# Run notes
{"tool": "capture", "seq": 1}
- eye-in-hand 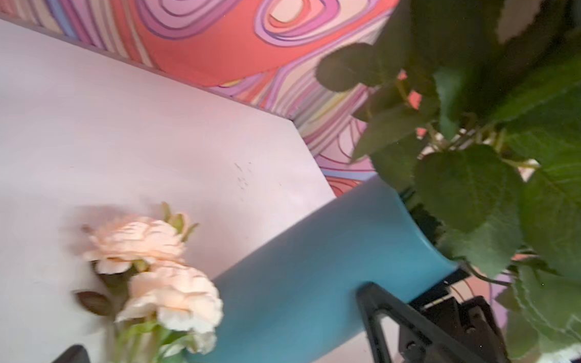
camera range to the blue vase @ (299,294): 24.5 centimetres
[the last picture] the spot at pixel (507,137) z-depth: 14.3 centimetres
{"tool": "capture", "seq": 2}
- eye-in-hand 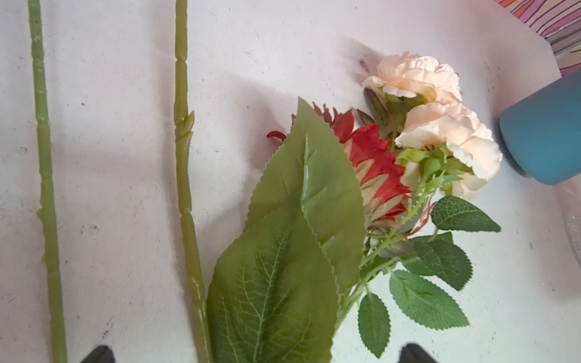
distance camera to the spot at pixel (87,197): 15.5 centimetres
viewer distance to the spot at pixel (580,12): 69.1 centimetres
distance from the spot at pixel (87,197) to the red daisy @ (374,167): 14.2 centimetres
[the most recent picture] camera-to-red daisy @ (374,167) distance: 17.9 centimetres
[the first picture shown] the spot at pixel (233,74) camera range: 64.9 centimetres
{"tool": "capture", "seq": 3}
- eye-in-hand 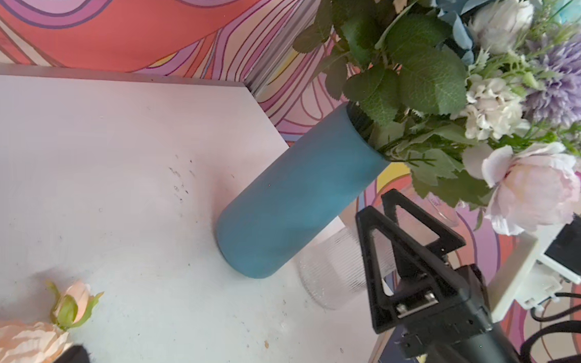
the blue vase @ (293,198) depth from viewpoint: 35.3 centimetres
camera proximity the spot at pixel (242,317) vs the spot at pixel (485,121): the spot at pixel (485,121)
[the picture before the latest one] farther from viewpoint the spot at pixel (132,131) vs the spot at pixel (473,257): the spot at pixel (473,257)
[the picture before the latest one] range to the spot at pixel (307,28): 28.6 centimetres
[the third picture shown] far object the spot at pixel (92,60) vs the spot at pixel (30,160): the spot at pixel (92,60)
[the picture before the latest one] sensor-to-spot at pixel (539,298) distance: 39.0 centimetres
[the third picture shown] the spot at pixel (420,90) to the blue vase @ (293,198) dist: 16.0 centimetres
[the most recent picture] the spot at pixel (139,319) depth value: 30.4 centimetres
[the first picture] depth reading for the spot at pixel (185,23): 50.6 centimetres
